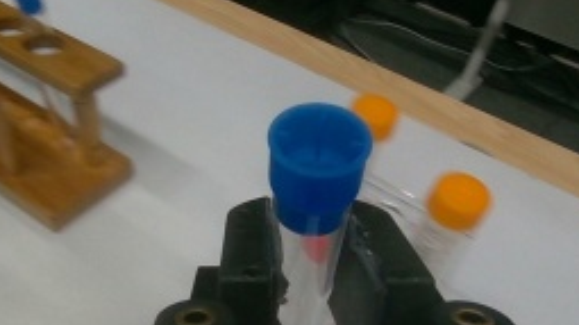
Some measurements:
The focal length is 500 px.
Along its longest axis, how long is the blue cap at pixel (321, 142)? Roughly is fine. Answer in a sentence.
A ruler laid along the blue cap at pixel (321, 142) would read about 18 millimeters.
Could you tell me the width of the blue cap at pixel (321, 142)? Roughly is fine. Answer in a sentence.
From the image, the width of the blue cap at pixel (321, 142) is estimated at 12 millimeters.
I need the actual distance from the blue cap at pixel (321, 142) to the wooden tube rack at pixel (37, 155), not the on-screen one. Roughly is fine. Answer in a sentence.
Going straight from the blue cap at pixel (321, 142) to the wooden tube rack at pixel (37, 155) covers 292 millimeters.
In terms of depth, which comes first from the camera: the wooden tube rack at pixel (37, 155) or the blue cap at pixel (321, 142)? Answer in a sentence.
Checking the wooden tube rack at pixel (37, 155) against the blue cap at pixel (321, 142), the one with less depth is the blue cap.
